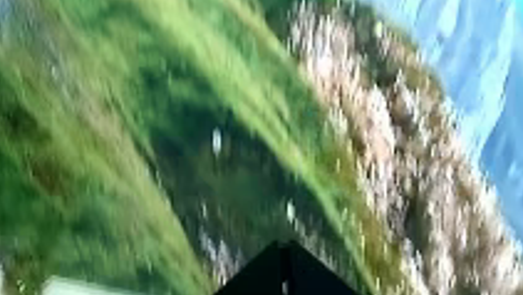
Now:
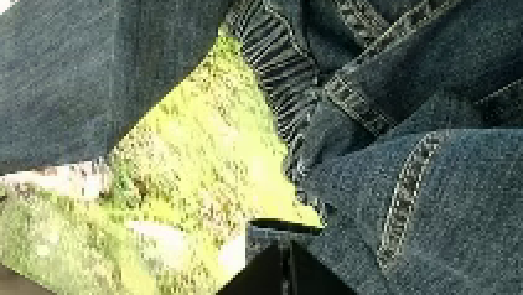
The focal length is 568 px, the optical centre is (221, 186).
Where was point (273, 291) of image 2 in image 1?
on the gripper
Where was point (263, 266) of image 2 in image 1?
on the gripper
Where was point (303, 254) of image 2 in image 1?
on the gripper
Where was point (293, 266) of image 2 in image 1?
on the gripper
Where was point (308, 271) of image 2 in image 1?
on the gripper
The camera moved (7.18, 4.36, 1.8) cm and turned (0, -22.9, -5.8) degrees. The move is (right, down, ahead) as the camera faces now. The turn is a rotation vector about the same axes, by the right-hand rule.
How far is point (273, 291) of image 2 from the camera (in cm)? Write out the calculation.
Same point in image 1: it moves with the camera, so can't triangulate
Depth by eye ≈ 13.0 cm
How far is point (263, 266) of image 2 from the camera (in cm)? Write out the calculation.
Same point in image 1: it moves with the camera, so can't triangulate
Depth by eye ≈ 14.4 cm
